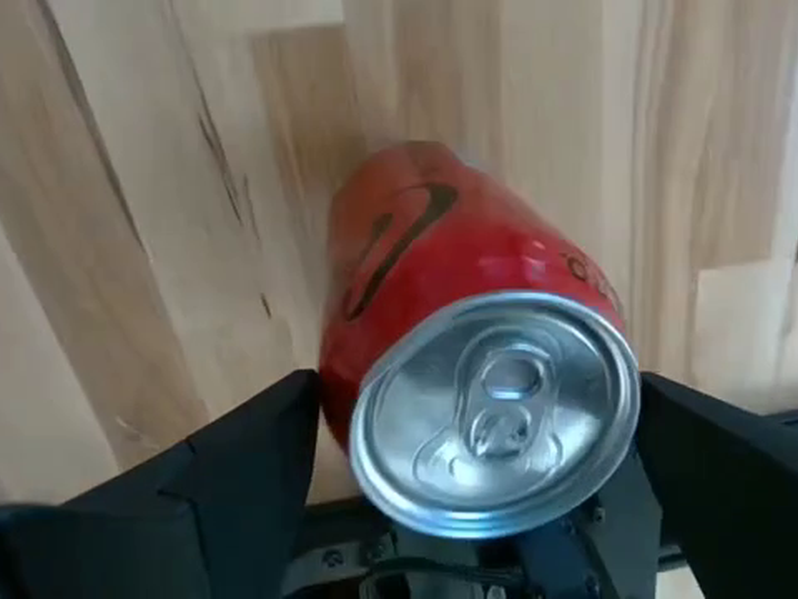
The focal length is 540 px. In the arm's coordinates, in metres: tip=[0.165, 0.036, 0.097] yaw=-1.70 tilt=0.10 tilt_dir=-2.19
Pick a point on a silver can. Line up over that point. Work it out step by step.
Silver can: at (497, 406)
Where the gripper would land: (488, 392)
Offset right in the picture ≈ -0.001 m
Offset up in the picture ≈ 0.006 m (measured in the arm's xy plane; from this camera angle, the point appears below the landing spot)
Picture right, in the arm's axes = (cos(yaw), sin(yaw)) = (cos(-1.70), sin(-1.70)) = (-0.129, -0.992)
Picture up, in the arm's axes = (-sin(yaw), cos(yaw)) = (0.992, -0.129)
Move = offset right × picture right + offset up × picture up = -0.001 × (-0.129, -0.992) + 0.006 × (0.992, -0.129) = (0.006, 0.000) m
New position = tip + move = (0.165, 0.036) + (0.006, 0.000) = (0.171, 0.036) m
Length of the move = √(0.006² + 0.000²) = 0.006 m
Lined up before moving (within 0.02 m)? 0.006 < 0.02, so yes
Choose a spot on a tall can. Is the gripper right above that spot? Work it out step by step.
Tall can: at (479, 363)
Where the gripper would land: (488, 392)
Offset right in the picture ≈ -0.005 m
Offset up in the picture ≈ 0.015 m
Picture right, in the arm's axes = (cos(yaw), sin(yaw)) = (cos(-1.70), sin(-1.70)) = (-0.129, -0.992)
Picture up, in the arm's axes = (-sin(yaw), cos(yaw)) = (0.992, -0.129)
Move = offset right × picture right + offset up × picture up = -0.005 × (-0.129, -0.992) + 0.015 × (0.992, -0.129) = (0.016, 0.003) m
New position = tip + move = (0.165, 0.036) + (0.016, 0.003) = (0.181, 0.039) m
Length of the move = √(0.016² + 0.003²) = 0.016 m
Lined up (within 0.02 m)? 0.016 < 0.02, so yes
